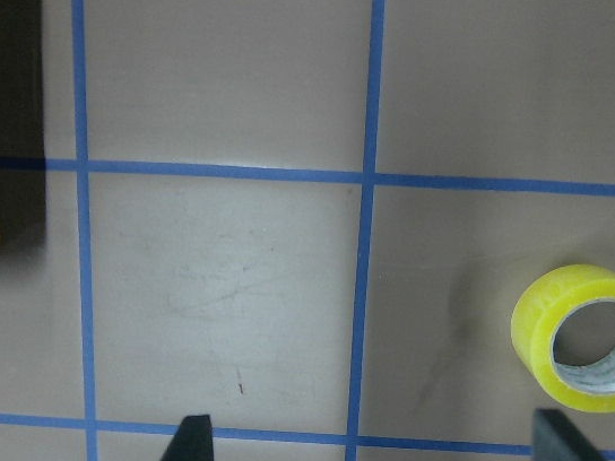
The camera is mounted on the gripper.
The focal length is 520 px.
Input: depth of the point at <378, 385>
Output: 18 inches
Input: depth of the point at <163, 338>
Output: 18 inches
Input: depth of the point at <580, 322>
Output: 17 inches
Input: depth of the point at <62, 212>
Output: 18 inches
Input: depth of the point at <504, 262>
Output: 17 inches
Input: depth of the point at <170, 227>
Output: 18 inches
